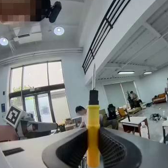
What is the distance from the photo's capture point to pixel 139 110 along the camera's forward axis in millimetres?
4177

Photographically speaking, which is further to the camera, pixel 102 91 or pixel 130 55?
pixel 102 91

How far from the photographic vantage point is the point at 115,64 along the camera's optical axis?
2.991 meters

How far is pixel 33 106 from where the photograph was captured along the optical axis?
12.741 ft

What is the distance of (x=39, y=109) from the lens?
3892mm

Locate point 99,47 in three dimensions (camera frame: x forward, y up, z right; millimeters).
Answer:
(2435, 1271, 531)

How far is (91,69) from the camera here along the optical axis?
3.410m

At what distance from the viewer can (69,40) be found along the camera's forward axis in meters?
4.658

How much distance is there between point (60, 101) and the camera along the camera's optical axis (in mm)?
4318

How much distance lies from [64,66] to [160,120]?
5840 mm

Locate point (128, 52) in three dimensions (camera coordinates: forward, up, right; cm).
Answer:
(239.5, 122.1, 161.9)

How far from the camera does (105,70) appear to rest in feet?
12.054

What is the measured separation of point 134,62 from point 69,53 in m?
4.067

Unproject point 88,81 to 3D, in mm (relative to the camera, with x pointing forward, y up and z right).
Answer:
(3984, 161, 259)

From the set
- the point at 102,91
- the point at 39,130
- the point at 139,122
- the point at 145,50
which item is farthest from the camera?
the point at 102,91

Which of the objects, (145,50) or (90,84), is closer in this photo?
(145,50)

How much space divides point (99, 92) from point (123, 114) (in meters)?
2.015

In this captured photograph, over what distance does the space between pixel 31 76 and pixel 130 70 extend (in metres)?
6.288

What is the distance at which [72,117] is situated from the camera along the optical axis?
3.838m

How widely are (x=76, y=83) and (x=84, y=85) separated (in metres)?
0.472

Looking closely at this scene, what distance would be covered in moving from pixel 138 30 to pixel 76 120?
4236 millimetres

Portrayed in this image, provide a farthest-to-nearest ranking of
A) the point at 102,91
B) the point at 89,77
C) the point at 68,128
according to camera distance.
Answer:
1. the point at 102,91
2. the point at 89,77
3. the point at 68,128

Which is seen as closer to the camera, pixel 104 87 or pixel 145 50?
pixel 145 50
